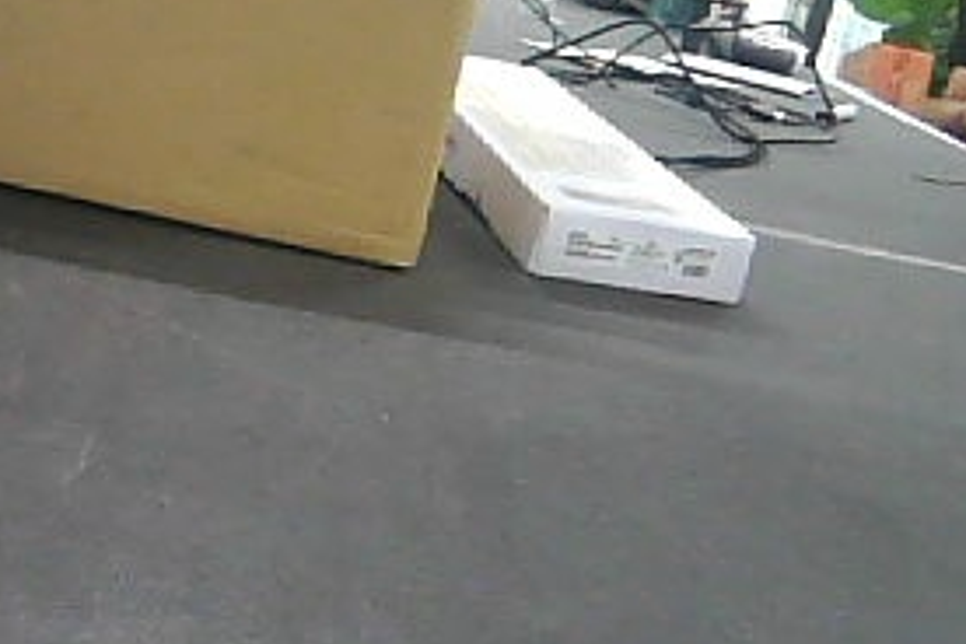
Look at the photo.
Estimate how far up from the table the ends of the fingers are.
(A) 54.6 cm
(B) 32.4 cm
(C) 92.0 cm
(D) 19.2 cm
D
